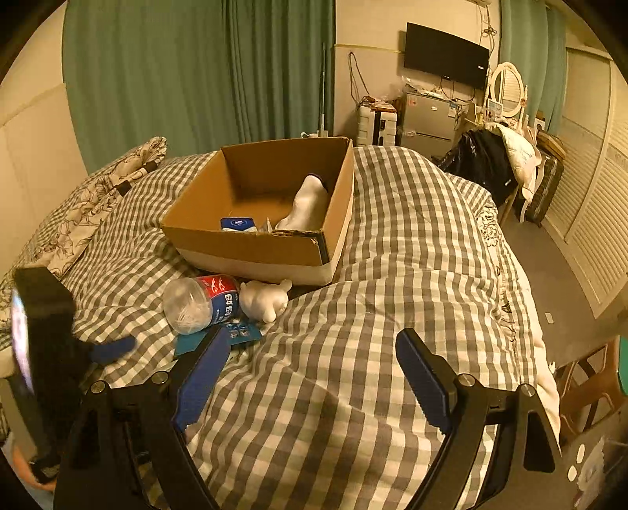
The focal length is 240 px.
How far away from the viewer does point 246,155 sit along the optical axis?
0.358 m

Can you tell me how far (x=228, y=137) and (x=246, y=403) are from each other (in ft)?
7.321

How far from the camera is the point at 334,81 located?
1.598 metres

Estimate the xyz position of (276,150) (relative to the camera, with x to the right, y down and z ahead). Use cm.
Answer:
(-5.6, -17.3, 34.1)

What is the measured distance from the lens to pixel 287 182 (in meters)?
0.387

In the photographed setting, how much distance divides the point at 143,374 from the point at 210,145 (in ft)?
6.331

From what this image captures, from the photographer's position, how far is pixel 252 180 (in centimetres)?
40.0

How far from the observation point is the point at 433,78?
53.07 inches

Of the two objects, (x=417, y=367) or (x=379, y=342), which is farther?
(x=379, y=342)

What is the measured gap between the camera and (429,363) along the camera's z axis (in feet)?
0.254

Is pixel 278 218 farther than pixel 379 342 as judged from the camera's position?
Yes

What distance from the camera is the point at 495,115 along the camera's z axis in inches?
49.74

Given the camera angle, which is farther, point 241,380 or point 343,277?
point 343,277

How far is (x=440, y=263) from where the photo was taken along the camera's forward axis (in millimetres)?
256

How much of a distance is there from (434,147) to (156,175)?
69.96 inches

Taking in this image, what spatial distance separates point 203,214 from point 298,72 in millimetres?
2001

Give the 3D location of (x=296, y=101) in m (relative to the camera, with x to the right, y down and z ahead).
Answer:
(-0.147, -1.423, 1.795)

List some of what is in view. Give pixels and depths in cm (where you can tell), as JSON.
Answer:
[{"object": "box", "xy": [259, 243], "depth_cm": 23.4}, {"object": "bottle", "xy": [200, 300], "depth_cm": 24.1}, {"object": "TV", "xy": [446, 55]}, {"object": "floor", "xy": [557, 275]}, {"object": "white sock", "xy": [306, 204], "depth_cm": 30.5}, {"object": "small fridge", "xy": [428, 118], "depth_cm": 135.2}]
